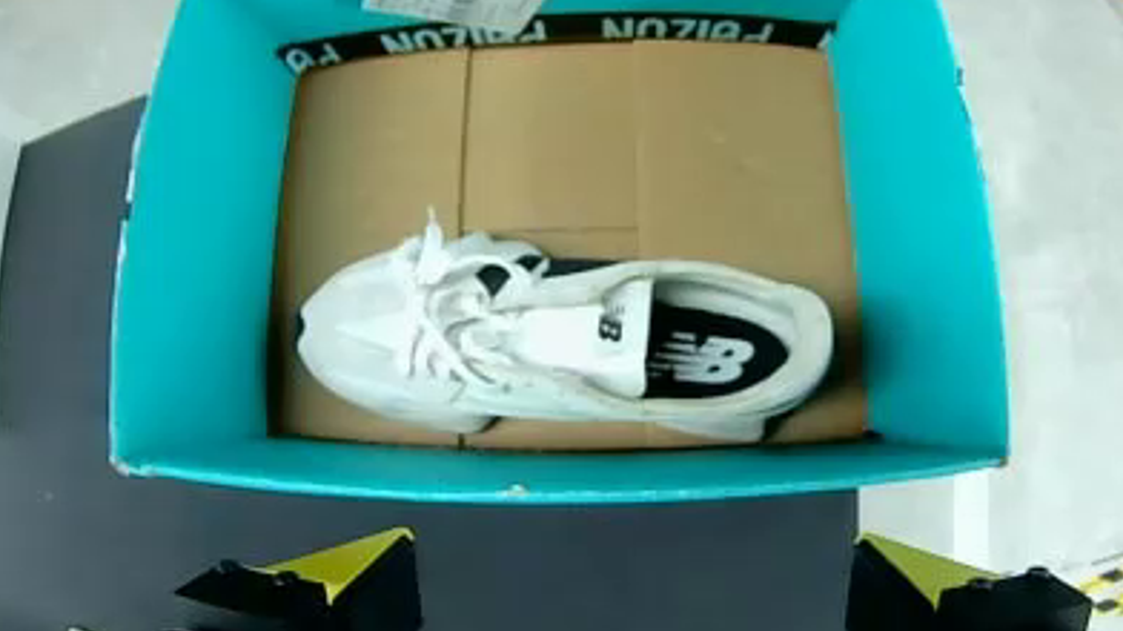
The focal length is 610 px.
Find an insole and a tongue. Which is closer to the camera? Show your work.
Insole: at (706, 354), depth ≈ 32.1 cm
Tongue: at (597, 339), depth ≈ 26.3 cm
Compare the depths: 26.3 < 32.1
Closer to the camera: tongue
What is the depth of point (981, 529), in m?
1.126
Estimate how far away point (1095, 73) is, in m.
1.275
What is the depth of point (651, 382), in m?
0.313
